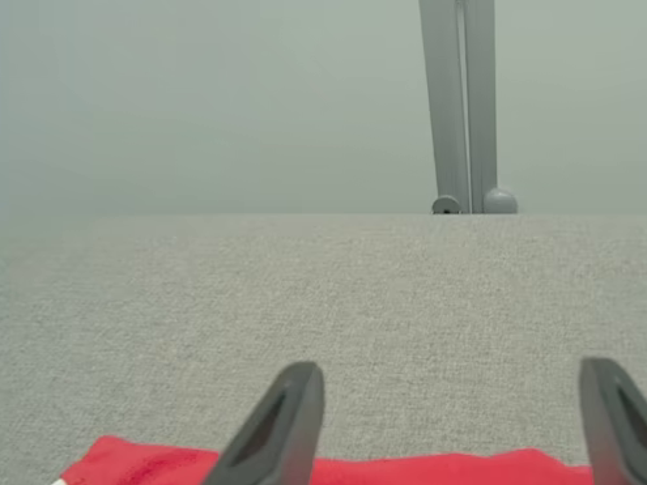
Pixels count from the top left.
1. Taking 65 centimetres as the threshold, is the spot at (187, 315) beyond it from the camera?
No
